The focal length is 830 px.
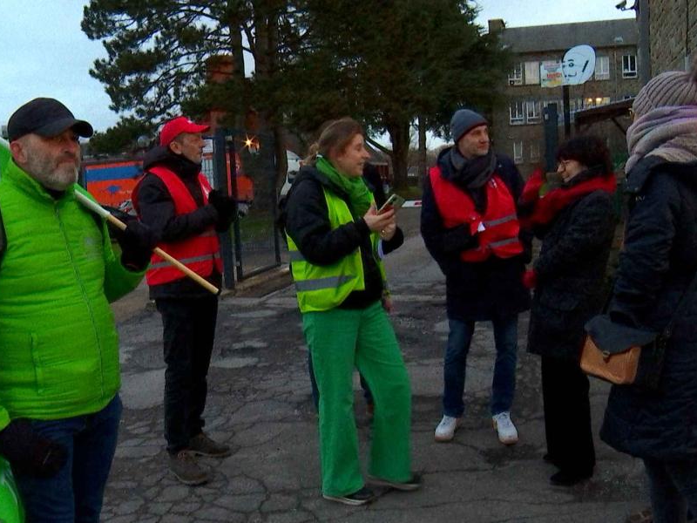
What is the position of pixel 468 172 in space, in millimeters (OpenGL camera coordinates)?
(666, 496, -4603)

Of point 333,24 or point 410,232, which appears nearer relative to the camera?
point 410,232

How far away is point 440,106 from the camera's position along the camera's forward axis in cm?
4460

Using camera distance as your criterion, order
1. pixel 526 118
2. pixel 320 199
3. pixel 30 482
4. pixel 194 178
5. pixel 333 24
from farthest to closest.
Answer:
1. pixel 526 118
2. pixel 333 24
3. pixel 194 178
4. pixel 320 199
5. pixel 30 482

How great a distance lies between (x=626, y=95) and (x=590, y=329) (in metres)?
65.4

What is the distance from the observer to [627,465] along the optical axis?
4279mm

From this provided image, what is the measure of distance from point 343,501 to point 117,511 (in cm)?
115

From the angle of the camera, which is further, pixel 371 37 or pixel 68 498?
pixel 371 37

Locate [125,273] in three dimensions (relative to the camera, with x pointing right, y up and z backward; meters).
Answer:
(-0.84, -0.04, -3.13)

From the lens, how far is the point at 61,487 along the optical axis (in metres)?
2.66

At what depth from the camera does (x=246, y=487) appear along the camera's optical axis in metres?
4.38

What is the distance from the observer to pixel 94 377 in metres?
2.76

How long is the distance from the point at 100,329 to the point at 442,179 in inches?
95.5

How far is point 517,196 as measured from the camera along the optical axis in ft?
16.0

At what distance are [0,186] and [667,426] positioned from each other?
234 cm

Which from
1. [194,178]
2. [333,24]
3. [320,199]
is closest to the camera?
[320,199]

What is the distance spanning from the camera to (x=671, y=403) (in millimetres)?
2804

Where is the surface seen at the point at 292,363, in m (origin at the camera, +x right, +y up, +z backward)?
(-0.47, -0.85, -6.97)

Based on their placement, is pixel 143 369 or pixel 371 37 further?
pixel 371 37

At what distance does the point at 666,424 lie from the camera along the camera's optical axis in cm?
280

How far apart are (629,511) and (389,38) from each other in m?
23.0

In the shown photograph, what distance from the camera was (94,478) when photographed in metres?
2.94

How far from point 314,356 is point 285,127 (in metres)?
23.0
